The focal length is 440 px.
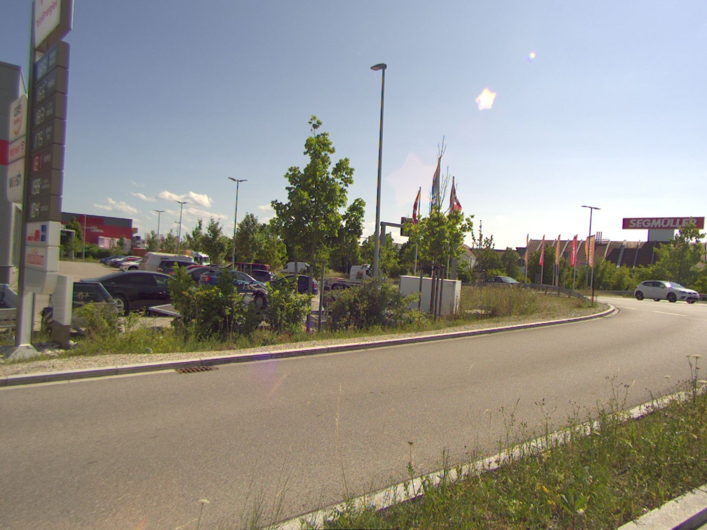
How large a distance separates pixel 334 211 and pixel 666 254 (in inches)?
2216

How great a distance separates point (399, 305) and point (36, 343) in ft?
26.3

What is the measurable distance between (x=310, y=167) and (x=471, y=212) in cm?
547

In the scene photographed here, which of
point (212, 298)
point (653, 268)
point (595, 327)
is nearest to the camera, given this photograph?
point (212, 298)

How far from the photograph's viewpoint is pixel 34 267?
6.75 meters

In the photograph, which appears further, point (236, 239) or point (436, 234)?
point (236, 239)

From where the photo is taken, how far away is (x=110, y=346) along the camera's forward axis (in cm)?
715

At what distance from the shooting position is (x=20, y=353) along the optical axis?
750 centimetres

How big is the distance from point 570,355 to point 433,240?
640 cm

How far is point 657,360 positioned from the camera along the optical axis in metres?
7.19

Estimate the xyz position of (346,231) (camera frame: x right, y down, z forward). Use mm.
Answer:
(-189, -894, 11929)

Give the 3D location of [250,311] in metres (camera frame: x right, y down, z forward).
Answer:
(-2.49, 1.08, 10.46)

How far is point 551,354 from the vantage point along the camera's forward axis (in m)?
7.44

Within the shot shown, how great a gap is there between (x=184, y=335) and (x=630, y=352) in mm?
8401

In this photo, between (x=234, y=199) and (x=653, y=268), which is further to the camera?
(x=653, y=268)

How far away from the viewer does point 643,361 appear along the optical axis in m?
7.09

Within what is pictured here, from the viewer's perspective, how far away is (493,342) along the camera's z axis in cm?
851

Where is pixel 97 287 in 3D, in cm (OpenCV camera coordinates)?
(-685, 58, 1165)

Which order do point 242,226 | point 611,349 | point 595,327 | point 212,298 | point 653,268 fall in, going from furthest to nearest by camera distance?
point 653,268, point 242,226, point 595,327, point 212,298, point 611,349

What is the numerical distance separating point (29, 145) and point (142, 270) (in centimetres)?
3505

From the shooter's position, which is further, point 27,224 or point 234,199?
point 234,199

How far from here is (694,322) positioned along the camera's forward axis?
40.7ft

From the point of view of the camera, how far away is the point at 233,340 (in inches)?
314
